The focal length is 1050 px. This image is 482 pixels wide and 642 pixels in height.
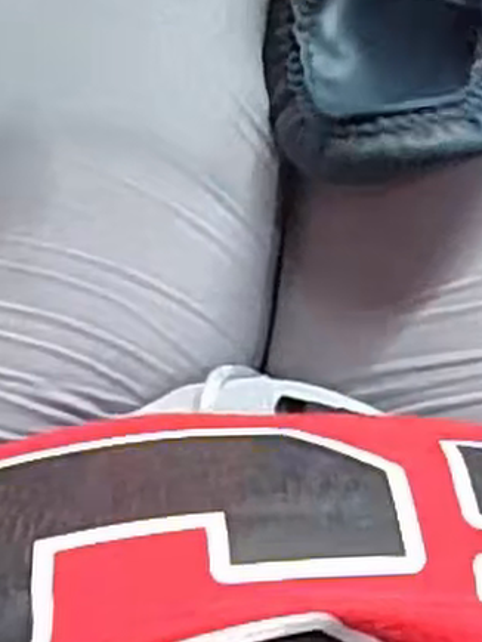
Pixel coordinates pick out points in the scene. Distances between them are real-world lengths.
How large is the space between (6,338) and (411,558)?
5.72 inches

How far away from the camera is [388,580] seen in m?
0.203

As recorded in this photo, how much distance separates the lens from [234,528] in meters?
0.211

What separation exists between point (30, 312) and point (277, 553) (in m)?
0.129

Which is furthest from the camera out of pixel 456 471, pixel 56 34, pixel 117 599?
pixel 56 34

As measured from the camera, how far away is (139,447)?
0.237m

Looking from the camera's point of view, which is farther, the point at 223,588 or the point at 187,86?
the point at 187,86

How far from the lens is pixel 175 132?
321mm

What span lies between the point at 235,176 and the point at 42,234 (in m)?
0.067

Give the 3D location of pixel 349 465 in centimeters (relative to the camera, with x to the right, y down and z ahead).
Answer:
(2.3, 3.1, 22.8)

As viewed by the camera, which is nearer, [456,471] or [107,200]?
[456,471]

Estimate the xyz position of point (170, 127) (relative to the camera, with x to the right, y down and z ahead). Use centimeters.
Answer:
(-2.2, -5.9, 32.0)

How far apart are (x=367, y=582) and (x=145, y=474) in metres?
0.053

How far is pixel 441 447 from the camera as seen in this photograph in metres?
0.239

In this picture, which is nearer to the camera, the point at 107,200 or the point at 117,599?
the point at 117,599

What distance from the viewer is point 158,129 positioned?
0.318m

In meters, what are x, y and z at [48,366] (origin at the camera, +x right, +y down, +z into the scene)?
(-0.055, 0.012, 0.307)

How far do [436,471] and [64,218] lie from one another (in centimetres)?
13.7

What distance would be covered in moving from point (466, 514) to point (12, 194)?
16.2cm

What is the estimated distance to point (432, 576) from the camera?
205 mm

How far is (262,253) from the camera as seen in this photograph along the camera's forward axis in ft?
1.159

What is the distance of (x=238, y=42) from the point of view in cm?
33.3

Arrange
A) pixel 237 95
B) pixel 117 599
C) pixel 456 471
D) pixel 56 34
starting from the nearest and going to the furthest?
pixel 117 599, pixel 456 471, pixel 56 34, pixel 237 95
